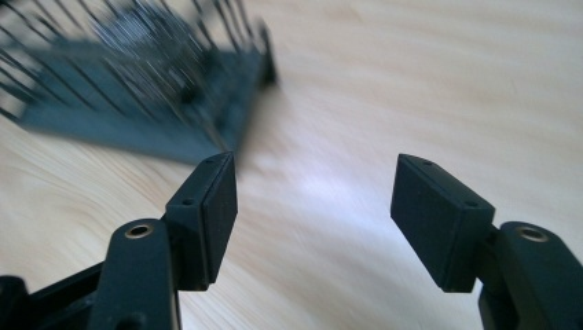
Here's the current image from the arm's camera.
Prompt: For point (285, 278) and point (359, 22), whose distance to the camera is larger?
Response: point (359, 22)

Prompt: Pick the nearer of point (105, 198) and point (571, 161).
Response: point (571, 161)

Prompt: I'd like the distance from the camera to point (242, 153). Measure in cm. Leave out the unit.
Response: 22.7

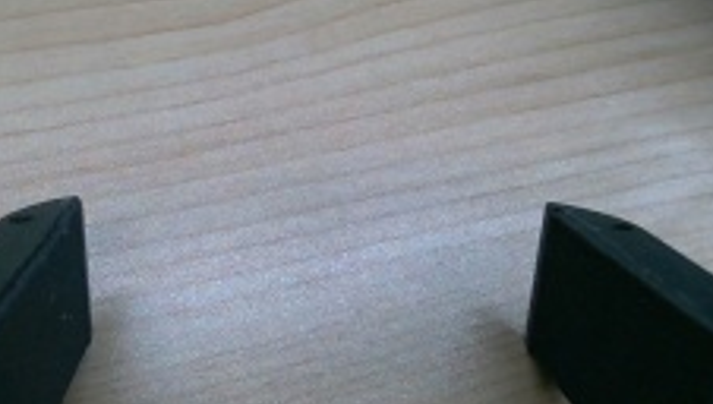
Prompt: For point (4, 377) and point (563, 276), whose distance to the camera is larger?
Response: point (563, 276)

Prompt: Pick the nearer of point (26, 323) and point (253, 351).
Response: point (26, 323)

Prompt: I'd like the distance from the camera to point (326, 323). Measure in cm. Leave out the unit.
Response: 10.9

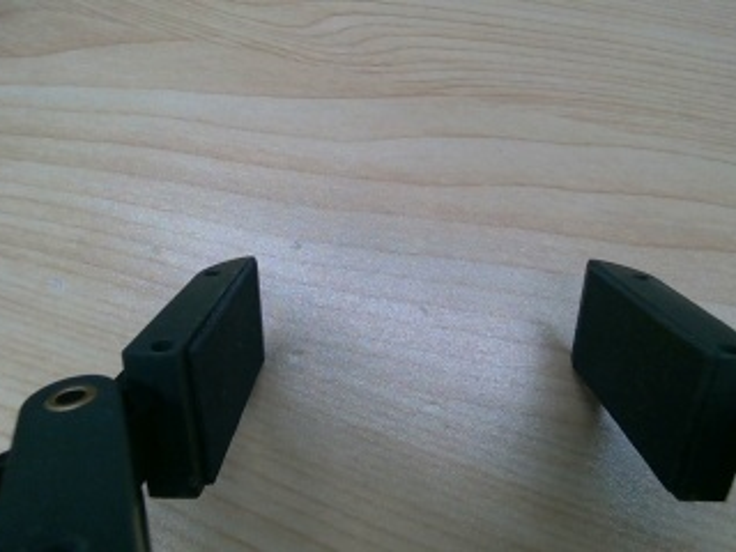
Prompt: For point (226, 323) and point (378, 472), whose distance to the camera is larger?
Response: point (378, 472)

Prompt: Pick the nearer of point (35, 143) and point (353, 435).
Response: point (353, 435)

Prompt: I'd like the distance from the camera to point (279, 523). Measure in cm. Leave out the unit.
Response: 9.4

